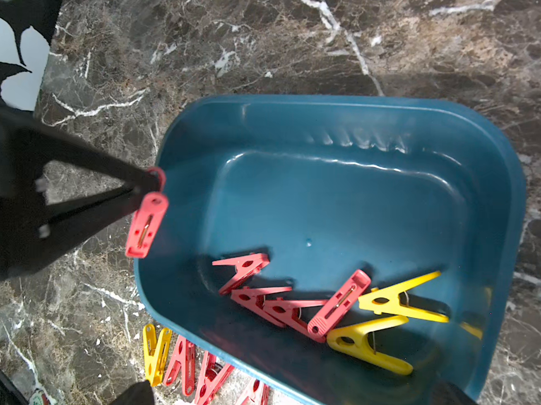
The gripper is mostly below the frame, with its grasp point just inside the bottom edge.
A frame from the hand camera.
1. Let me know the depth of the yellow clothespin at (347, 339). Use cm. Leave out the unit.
20.4
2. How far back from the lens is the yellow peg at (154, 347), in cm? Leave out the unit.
29.4
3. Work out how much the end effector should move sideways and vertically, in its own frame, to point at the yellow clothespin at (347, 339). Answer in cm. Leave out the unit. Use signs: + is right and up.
(+4.1, -6.7)
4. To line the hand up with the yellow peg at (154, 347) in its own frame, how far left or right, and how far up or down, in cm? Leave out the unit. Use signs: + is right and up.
(-14.4, -14.3)
